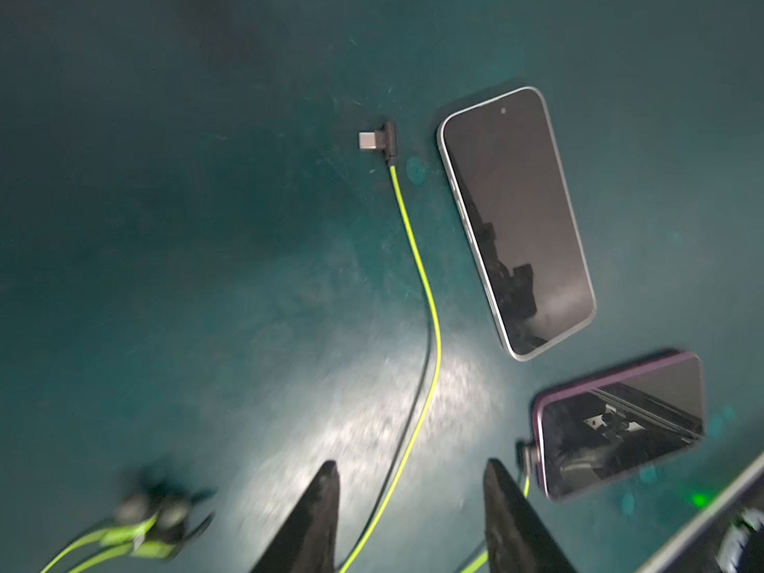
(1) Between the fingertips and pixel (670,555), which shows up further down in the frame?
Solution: pixel (670,555)
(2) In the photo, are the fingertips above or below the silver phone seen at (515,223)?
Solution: below
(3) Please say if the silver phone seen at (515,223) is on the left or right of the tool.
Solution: right
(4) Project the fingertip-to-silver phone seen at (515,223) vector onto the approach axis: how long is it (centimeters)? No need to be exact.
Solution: approximately 14cm
